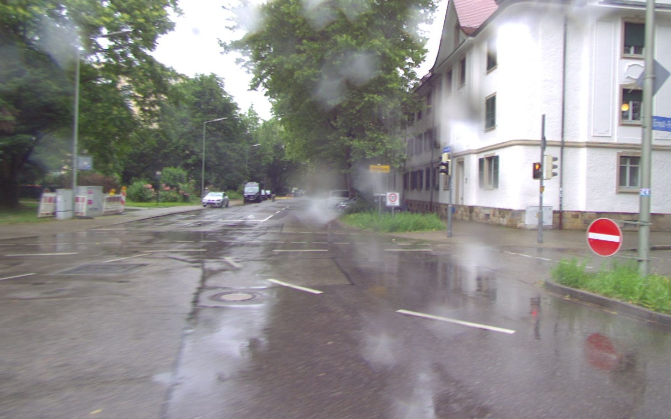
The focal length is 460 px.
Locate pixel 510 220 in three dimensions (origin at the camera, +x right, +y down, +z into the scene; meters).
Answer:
(8.00, 0.50, 20.43)

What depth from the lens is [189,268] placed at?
9.00 metres

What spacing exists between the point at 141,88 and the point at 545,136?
20736 mm

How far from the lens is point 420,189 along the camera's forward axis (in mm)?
38354

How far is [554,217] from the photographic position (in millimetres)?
19607

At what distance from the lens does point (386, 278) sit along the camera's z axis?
68.1 feet

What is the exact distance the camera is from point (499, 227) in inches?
785

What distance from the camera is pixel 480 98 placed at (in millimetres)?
24496

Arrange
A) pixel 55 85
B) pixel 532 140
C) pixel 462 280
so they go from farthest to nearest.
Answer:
pixel 462 280 > pixel 55 85 > pixel 532 140

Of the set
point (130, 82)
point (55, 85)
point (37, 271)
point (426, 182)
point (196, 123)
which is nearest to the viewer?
point (37, 271)

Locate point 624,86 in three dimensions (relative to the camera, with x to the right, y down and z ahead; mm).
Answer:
(12952, -5315, 19562)

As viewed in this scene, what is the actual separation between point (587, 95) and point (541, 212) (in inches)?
287

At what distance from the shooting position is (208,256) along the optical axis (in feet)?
35.5

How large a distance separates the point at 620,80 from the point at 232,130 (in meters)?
60.0

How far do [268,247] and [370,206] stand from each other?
12.0m

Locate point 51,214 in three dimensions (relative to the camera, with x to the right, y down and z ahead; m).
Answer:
(-12.83, 0.22, 21.69)

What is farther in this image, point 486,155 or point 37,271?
point 486,155

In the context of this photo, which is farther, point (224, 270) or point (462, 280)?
point (462, 280)

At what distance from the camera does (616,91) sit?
1964 cm

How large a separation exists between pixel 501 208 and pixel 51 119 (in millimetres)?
22067

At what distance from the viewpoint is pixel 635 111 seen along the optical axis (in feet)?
65.3

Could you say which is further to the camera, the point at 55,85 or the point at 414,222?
the point at 55,85

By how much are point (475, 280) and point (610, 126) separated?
10098 mm
